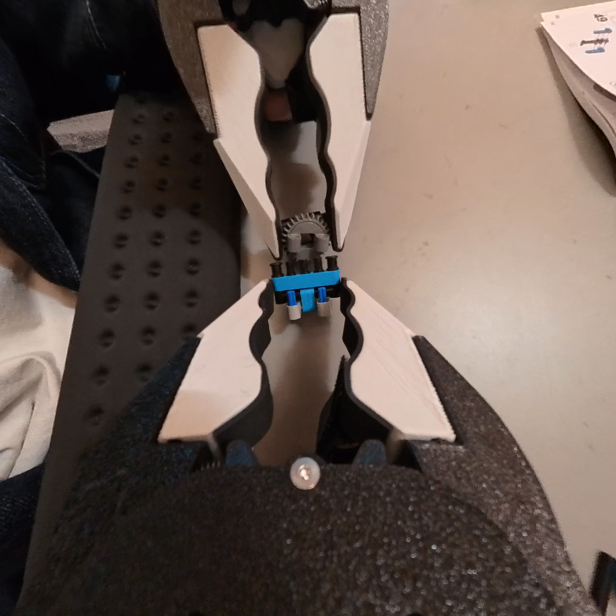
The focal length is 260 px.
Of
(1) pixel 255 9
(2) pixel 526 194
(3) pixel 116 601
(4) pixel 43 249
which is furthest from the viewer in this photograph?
(2) pixel 526 194

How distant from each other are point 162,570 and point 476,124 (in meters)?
0.29

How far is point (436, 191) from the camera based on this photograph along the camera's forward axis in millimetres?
189

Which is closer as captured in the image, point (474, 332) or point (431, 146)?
point (474, 332)

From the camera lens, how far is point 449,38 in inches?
8.99

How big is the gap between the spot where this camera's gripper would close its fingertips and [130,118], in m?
0.20

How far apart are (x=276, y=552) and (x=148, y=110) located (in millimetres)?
280

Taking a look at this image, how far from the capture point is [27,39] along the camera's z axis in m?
0.21

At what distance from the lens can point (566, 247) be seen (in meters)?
0.17

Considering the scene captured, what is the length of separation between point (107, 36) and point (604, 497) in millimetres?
427

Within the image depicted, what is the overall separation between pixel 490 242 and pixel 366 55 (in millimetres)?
132

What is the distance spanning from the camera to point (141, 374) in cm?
14.7

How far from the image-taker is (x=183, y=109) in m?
0.20

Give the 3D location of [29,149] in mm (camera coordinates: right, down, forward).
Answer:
(-196, -111, 181)

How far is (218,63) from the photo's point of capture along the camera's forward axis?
11.3 centimetres

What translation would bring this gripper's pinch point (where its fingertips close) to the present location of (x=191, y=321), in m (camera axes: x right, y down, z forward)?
(-0.069, 0.023, 0.003)

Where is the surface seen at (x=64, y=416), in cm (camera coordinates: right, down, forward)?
(-13.2, 5.9, 14.0)

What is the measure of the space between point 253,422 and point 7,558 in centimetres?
17.3

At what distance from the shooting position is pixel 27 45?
0.709 feet

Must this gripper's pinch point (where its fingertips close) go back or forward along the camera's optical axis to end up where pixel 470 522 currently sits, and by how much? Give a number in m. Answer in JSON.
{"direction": "back", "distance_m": 0.107}

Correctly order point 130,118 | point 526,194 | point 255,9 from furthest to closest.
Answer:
point 130,118 > point 526,194 > point 255,9

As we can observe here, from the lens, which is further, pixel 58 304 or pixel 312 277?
pixel 58 304

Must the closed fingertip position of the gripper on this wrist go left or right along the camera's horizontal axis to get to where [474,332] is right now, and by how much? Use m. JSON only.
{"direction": "right", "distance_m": 0.103}

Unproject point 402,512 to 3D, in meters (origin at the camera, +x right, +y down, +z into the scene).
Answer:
(0.017, 0.036, 0.046)

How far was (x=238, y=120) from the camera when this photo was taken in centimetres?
12.1

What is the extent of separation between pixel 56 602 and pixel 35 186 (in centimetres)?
25.7

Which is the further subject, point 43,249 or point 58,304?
point 58,304
